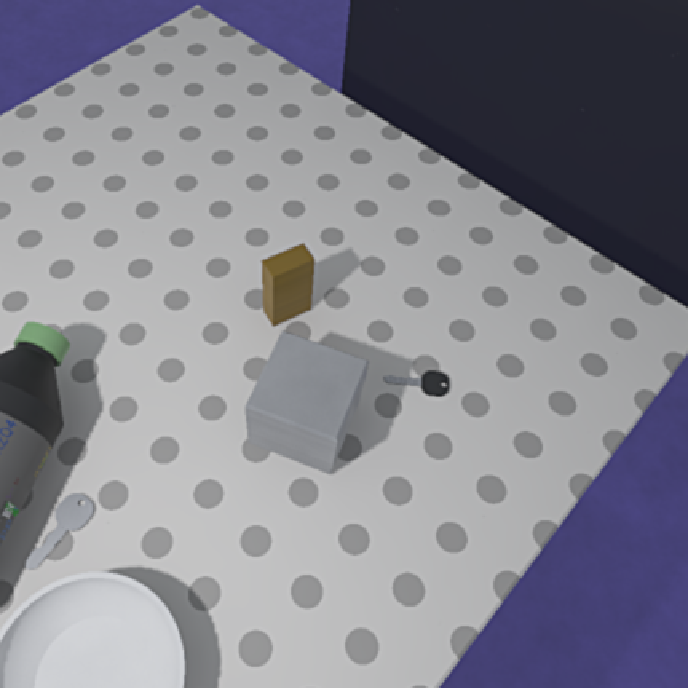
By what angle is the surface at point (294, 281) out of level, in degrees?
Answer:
90 degrees.
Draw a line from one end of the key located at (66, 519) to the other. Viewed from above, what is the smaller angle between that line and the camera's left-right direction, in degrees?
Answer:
60 degrees.
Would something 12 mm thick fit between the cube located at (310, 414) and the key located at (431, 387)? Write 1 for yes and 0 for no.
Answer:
1
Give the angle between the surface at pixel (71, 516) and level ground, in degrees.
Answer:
0 degrees.
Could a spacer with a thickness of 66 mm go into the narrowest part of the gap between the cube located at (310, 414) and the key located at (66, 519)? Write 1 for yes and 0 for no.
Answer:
1
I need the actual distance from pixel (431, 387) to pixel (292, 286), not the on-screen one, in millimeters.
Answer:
111 mm.
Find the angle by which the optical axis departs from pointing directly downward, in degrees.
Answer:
32 degrees.
